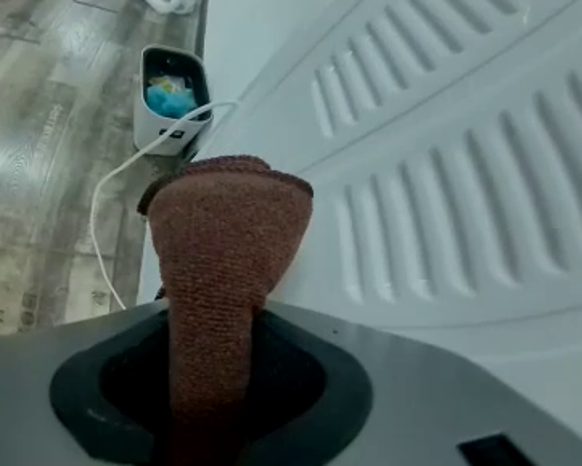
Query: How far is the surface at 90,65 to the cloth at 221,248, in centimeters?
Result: 82.0 cm
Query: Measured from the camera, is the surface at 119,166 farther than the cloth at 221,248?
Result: yes
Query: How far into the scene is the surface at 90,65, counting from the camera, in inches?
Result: 17.2 in
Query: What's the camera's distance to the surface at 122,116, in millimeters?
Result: 500 mm
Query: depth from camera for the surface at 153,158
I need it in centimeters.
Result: 55.0 cm
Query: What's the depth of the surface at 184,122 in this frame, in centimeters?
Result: 43.7 cm
